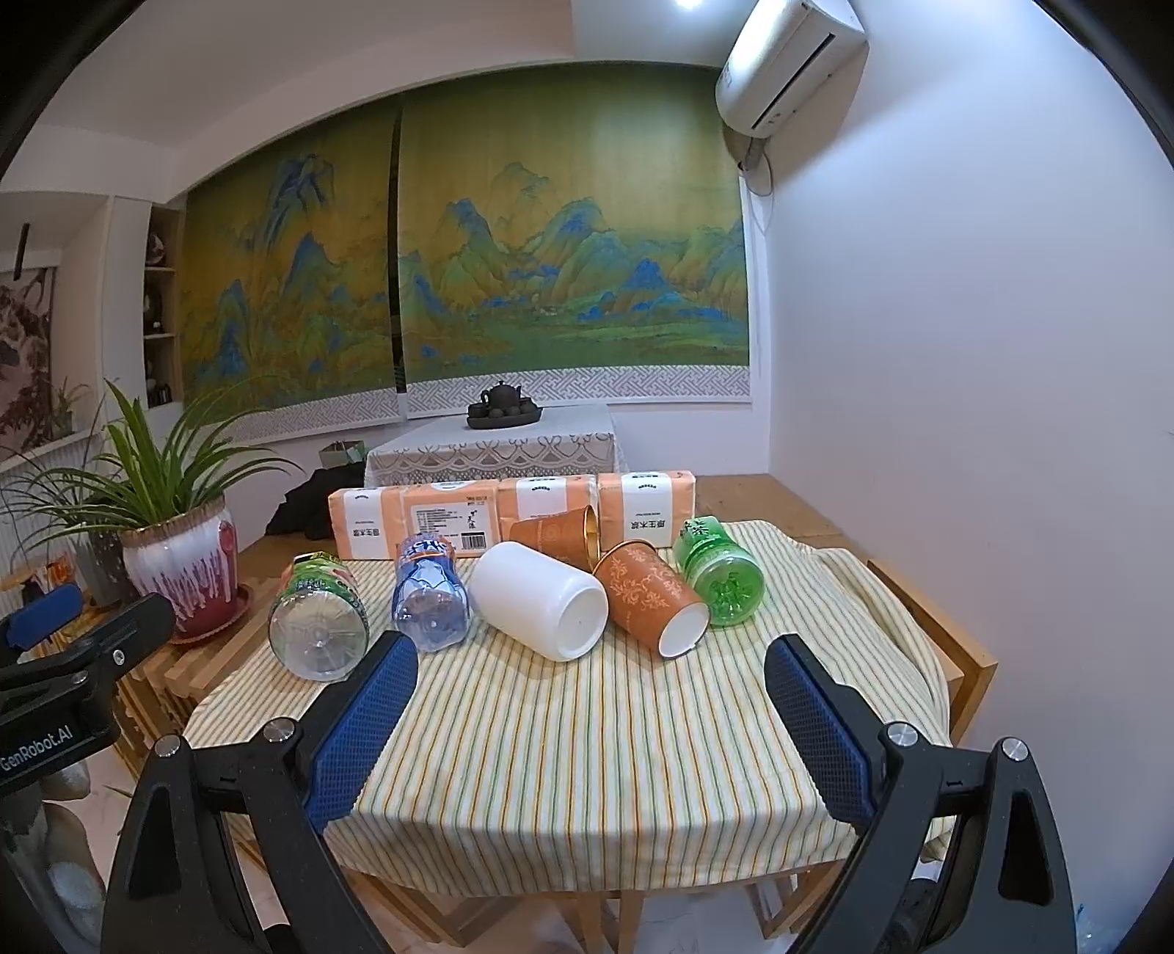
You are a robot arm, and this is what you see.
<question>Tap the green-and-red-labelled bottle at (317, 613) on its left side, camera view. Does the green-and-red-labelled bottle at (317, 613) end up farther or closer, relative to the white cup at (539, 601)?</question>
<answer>Closer.</answer>
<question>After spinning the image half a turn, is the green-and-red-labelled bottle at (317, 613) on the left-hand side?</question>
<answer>No.</answer>
